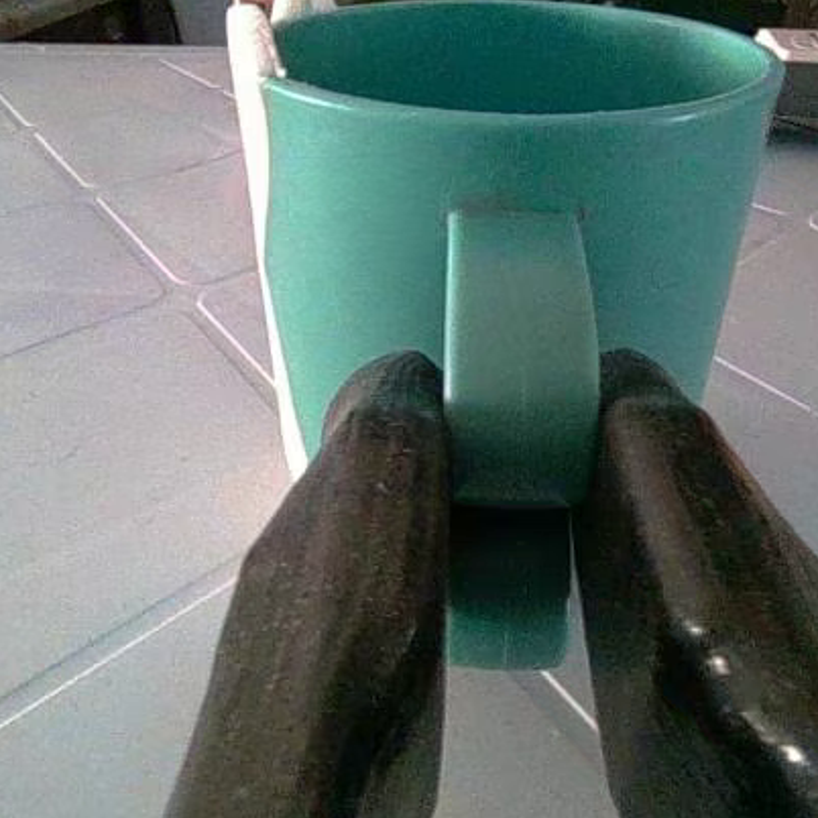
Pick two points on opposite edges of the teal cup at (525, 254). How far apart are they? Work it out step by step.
True size ≈ 7.4 cm
Opposite edges: (263, 241), (733, 265)
Apparent size = sqrt((733 - 263)^2 + (265 - 241)^2) = 471 px
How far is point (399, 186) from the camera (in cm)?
10.4
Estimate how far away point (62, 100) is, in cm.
45.8
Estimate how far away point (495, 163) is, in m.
0.099
